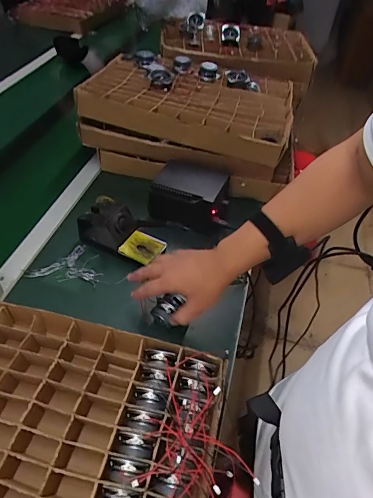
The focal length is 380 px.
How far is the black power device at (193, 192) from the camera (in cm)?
80.6
